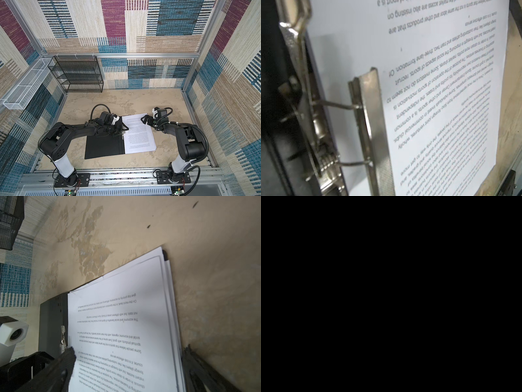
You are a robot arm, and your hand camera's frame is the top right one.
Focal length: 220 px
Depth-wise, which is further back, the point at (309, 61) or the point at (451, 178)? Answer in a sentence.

The point at (451, 178) is the farther one.

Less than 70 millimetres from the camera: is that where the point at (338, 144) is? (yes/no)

No.

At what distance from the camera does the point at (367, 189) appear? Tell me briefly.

About 125 millimetres from the camera.

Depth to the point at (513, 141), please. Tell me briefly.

391 millimetres, roughly.

